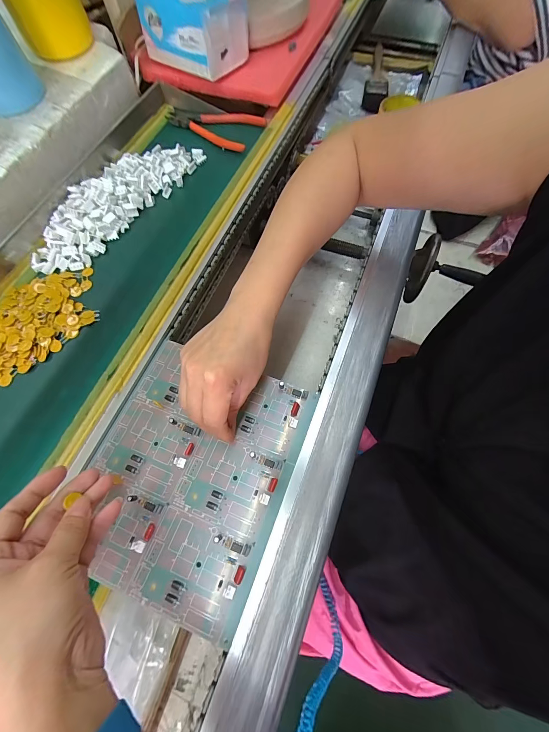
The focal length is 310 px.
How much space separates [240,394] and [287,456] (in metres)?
0.077

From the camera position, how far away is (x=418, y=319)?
59.9 centimetres

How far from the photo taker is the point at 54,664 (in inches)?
5.78

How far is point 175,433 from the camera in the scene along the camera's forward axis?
0.300 meters

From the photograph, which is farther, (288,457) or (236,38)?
(236,38)

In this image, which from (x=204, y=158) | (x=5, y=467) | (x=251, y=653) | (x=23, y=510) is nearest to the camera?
(x=23, y=510)

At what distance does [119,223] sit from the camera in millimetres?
384

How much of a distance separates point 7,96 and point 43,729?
596 millimetres

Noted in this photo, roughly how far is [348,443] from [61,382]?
0.957 feet

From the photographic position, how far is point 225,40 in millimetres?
435

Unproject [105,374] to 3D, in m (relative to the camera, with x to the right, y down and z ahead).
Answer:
(-0.171, 0.009, 0.312)

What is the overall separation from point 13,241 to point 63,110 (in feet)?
0.615

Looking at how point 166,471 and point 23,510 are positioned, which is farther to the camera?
point 166,471

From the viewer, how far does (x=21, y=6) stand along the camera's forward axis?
1.243 ft

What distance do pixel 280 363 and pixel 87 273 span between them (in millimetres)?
265

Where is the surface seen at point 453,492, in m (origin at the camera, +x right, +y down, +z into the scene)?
(0.136, 0.097, 0.235)

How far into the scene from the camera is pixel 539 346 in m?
0.191

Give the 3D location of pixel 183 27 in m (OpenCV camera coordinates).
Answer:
(-0.122, -0.454, 0.413)

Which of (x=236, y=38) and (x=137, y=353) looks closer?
(x=137, y=353)

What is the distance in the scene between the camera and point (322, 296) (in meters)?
0.483

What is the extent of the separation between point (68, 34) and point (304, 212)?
1.447ft

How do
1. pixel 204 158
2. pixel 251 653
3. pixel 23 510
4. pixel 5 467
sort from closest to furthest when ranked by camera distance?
1. pixel 23 510
2. pixel 251 653
3. pixel 5 467
4. pixel 204 158

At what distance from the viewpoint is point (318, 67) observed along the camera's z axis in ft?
1.660
